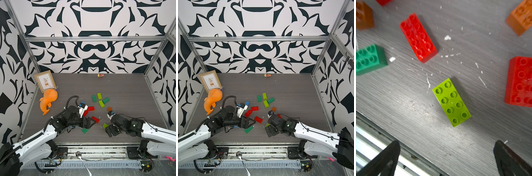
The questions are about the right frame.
(1) In the left-right direction, how far is the lone lime brick seen at (451, 102) from the fingers?
Solution: right 3 millimeters
(2) Is the gripper going to be short of the lone lime brick seen at (451, 102) even after moving 100 millimeters in the direction it points?
A) No B) Yes
Solution: A) No
